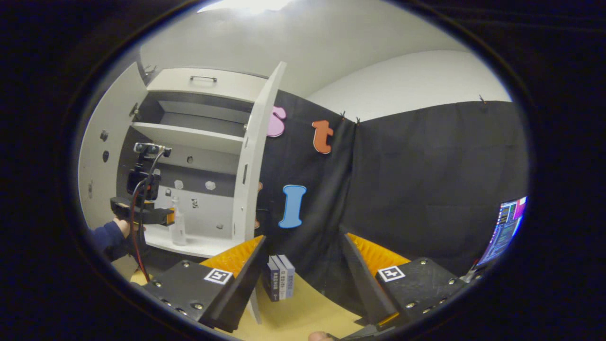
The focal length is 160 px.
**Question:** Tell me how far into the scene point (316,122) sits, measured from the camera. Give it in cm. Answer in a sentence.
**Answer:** It's about 99.9 centimetres away.

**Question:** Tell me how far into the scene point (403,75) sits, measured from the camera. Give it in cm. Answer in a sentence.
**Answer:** It's about 88.6 centimetres away.

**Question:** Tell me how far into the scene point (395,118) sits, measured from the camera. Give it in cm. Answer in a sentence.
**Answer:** It's about 83.6 centimetres away.

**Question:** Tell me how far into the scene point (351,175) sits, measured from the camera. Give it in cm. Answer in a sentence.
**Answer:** It's about 105.6 centimetres away.

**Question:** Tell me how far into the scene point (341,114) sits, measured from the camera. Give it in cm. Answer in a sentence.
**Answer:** It's about 112.6 centimetres away.

